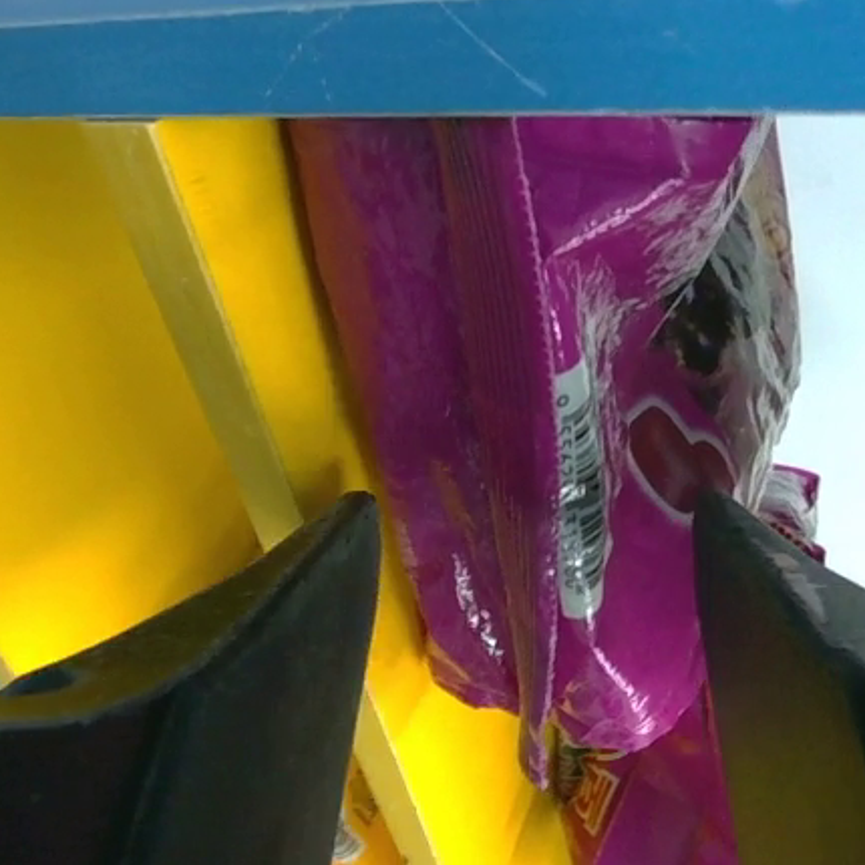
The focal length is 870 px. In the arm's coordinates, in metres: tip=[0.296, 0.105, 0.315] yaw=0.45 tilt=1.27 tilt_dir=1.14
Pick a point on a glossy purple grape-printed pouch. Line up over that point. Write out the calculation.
Glossy purple grape-printed pouch: pixel (614, 214)
Where the gripper would land: (531, 501)
Offset right in the picture ~ -0.021 m (as if seen from straight overhead; perspective puts the point's pixel right of the landing spot)
Offset up in the picture ~ 0.049 m
Picture right, in the arm's axes = (cos(yaw), sin(yaw)) = (cos(0.45), sin(0.45)) = (0.900, 0.435)
Picture up, in the arm's axes = (-sin(yaw), cos(yaw)) = (-0.435, 0.900)
Move = offset right * picture right + offset up * picture up = -0.021 * (0.900, 0.435) + 0.049 * (-0.435, 0.900) = (-0.040, 0.035) m
New position = tip + move = (0.296, 0.105) + (-0.040, 0.035) = (0.256, 0.140) m
Length of the move = sqrt((-0.040)**2 + 0.035**2) = 0.053 m
Lined up before moving (within 0.02 m)? 0.053 >= 0.02, so no
